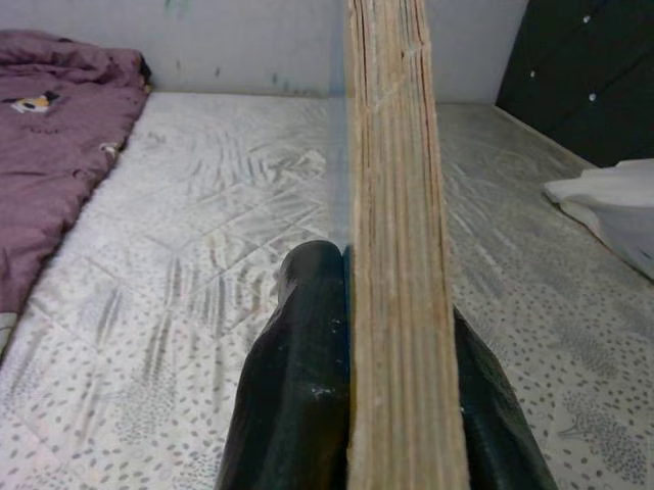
the spot at pixel column 26, row 248 depth estimate: 0.604 meters
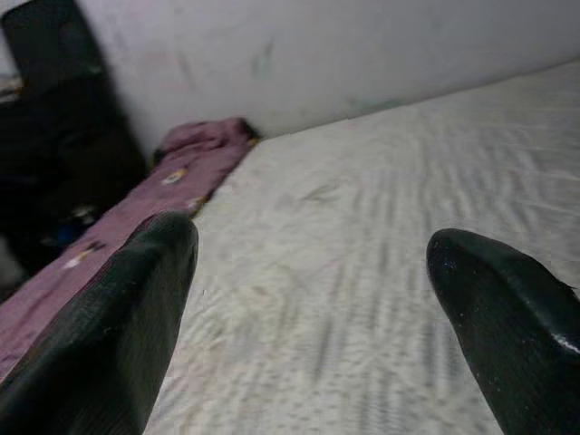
the spot at pixel column 224, row 204 depth estimate: 1.046 meters
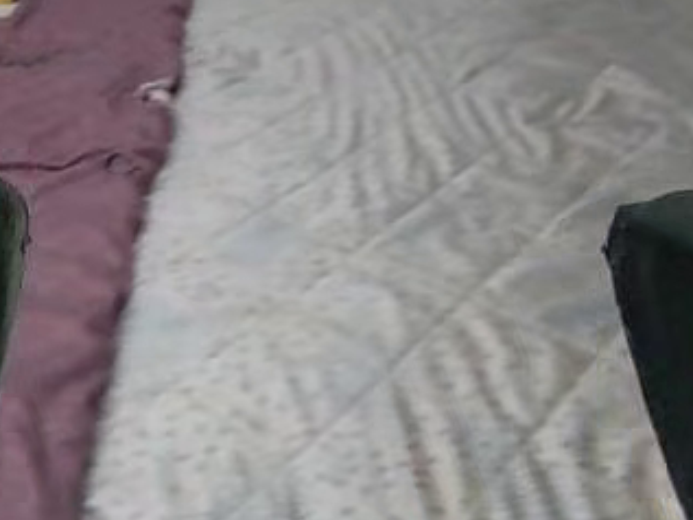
the spot at pixel column 136, row 333 depth estimate: 0.619 meters
